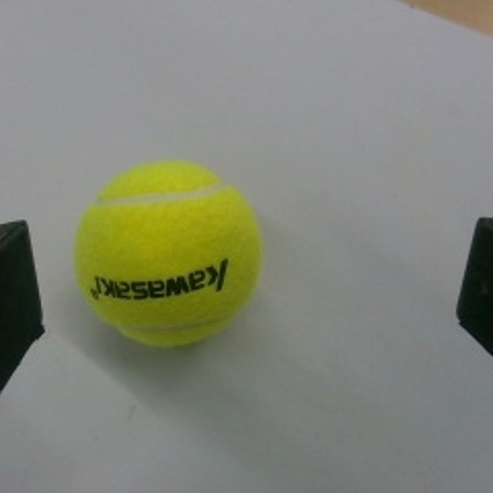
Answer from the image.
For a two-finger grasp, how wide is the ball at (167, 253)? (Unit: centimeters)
~6 centimeters
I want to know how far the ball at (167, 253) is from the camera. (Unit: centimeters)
~13 centimeters
